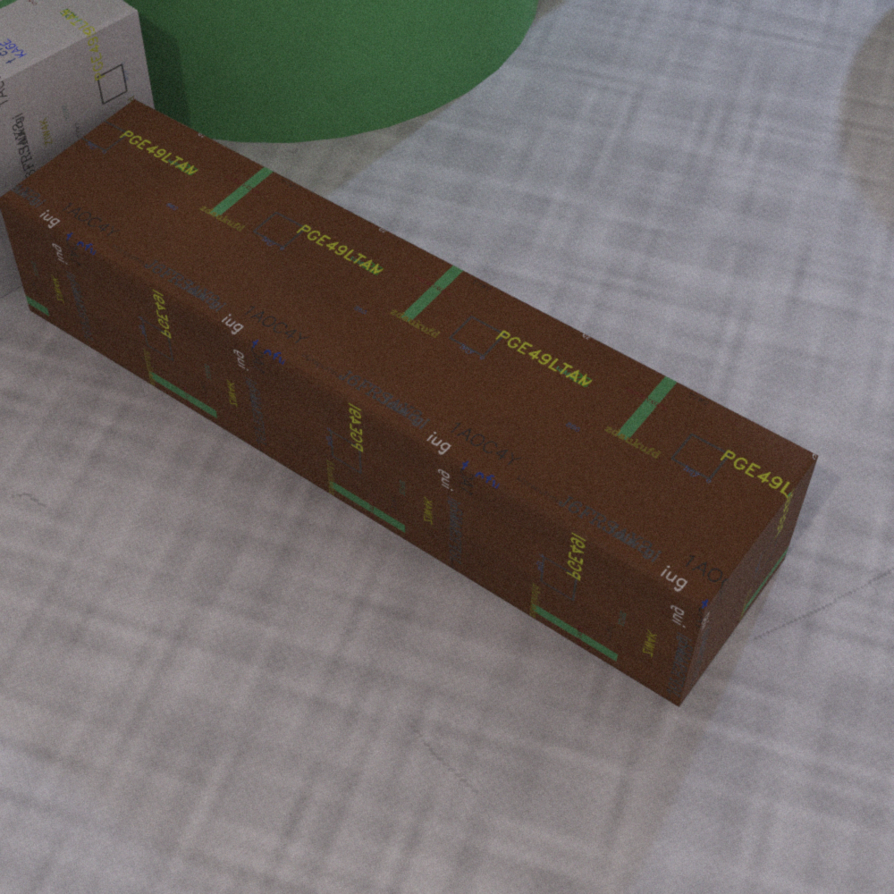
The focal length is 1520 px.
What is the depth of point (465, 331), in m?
0.34
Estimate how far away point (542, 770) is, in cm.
31.5
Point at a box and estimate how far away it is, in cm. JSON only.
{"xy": [415, 392], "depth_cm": 32.6}
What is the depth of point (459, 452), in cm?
31.6
